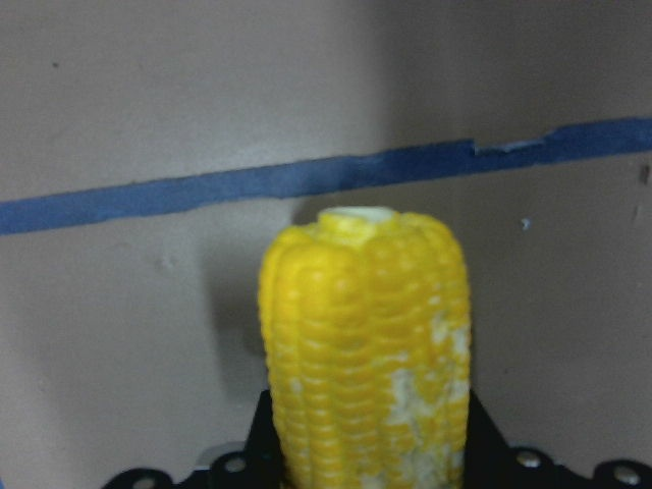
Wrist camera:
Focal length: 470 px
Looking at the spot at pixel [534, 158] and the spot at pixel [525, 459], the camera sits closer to the spot at pixel [525, 459].
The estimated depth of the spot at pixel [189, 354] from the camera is 6.0 inches.
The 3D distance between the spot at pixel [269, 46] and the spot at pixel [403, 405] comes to 3.8 inches.
